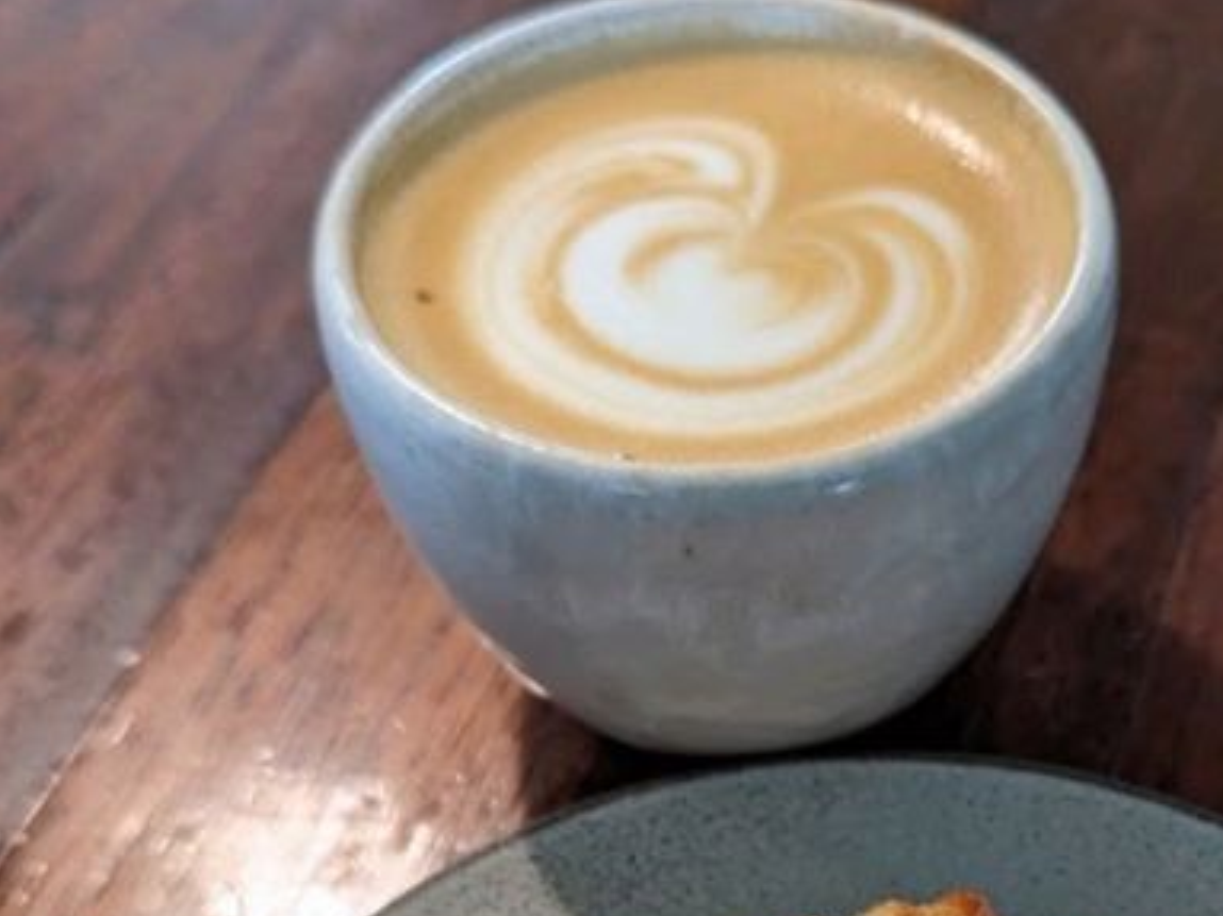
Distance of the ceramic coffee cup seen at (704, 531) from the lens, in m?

Roughly 0.362 m.

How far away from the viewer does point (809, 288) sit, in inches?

Looks like 15.6 in.

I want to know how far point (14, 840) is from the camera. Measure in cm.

The depth is 41.2 cm.

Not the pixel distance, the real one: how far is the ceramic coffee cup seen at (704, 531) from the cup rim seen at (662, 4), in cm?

The distance is about 8.6 cm.

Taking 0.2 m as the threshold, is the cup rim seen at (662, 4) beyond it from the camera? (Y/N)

Y

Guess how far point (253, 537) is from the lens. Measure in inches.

Roughly 17.7 in.

